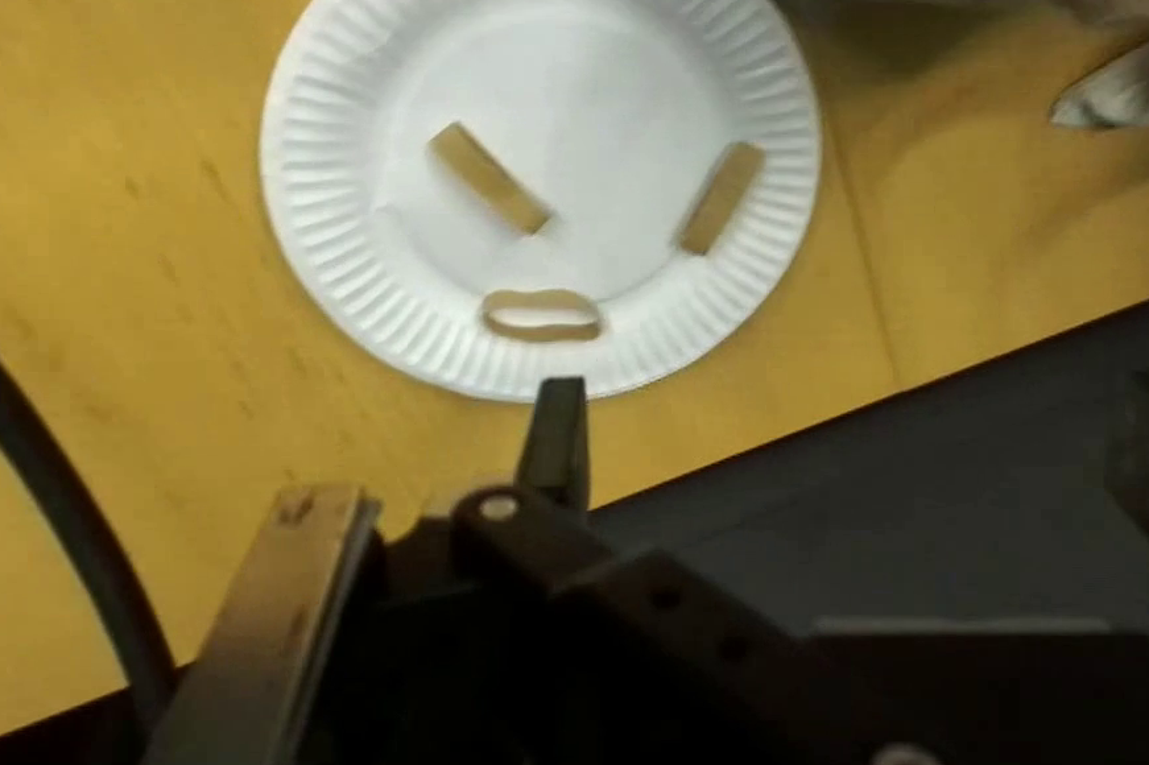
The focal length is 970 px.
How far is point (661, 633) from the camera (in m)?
0.083
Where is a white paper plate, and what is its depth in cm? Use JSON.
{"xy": [538, 16], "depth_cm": 37.6}
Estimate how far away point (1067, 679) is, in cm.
8.6
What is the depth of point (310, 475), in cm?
46.8
